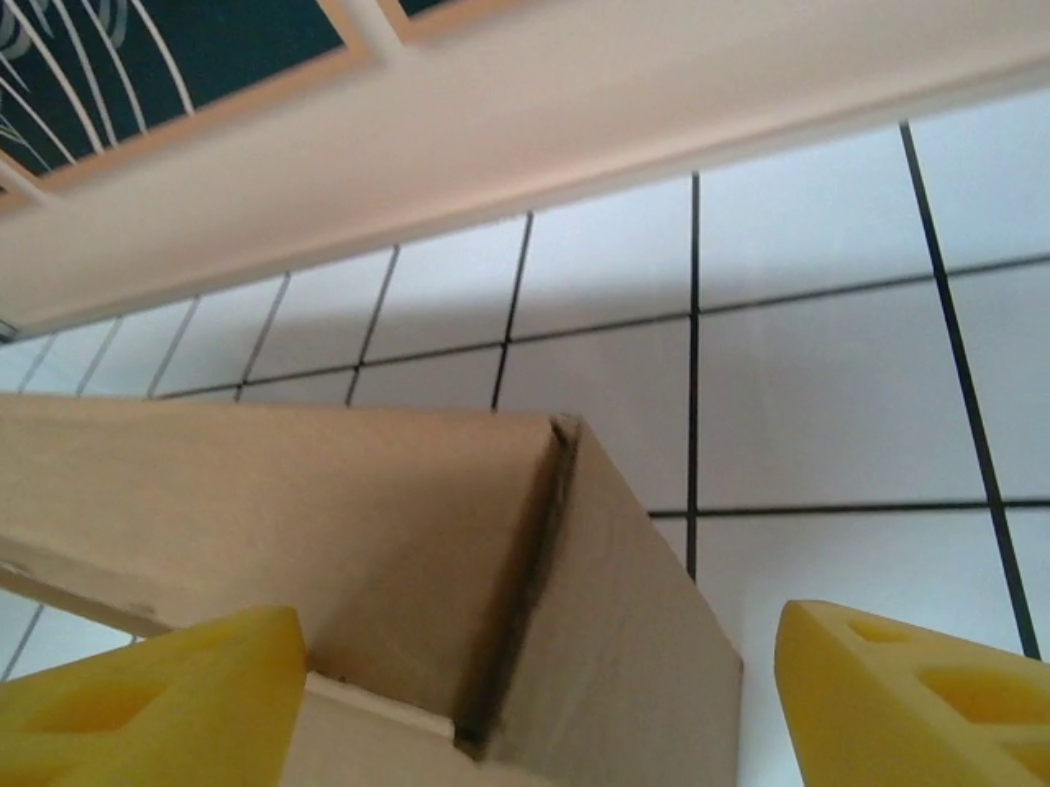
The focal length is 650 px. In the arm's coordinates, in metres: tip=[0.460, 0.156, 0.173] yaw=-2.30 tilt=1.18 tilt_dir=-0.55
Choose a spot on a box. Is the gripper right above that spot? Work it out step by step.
Box: pixel (476, 573)
Going straight down, the gripper lands at: (539, 639)
Error right in the picture ≈ -0.006 m
Error up in the picture ≈ 0.007 m
Picture right, in the arm's axes = (cos(yaw), sin(yaw)) = (cos(-2.30), sin(-2.30)) = (-0.666, -0.746)
Picture up, in the arm's axes = (-sin(yaw), cos(yaw)) = (0.746, -0.666)
Move = error right × picture right + error up × picture up = -0.006 × (-0.666, -0.746) + 0.007 × (0.746, -0.666) = (0.009, 0.000) m
Goal = tip + move = (0.460, 0.156) + (0.009, 0.000) = (0.469, 0.156) m
Length of the move = √(0.009² + 0.000²) = 0.009 m
Lined up (within 0.02 m)? 0.009 < 0.02, so yes
